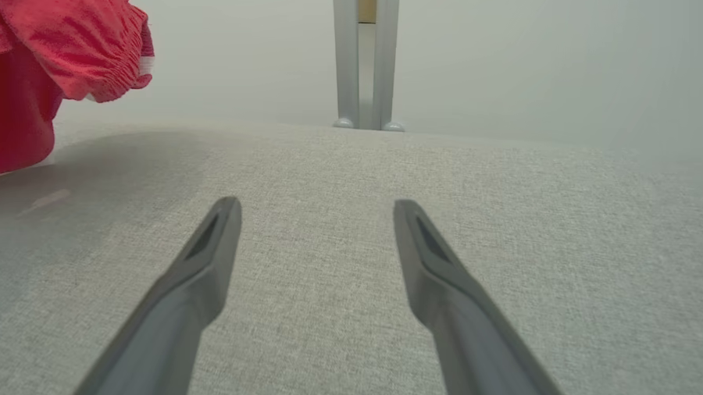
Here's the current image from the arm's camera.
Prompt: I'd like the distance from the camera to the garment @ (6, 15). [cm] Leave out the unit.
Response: 16.2

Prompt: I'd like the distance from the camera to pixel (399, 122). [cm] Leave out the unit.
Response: 66.7

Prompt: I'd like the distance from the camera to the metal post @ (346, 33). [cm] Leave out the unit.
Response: 59.7

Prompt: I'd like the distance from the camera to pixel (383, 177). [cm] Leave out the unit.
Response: 29.4

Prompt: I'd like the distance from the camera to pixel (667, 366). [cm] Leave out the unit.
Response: 18.1

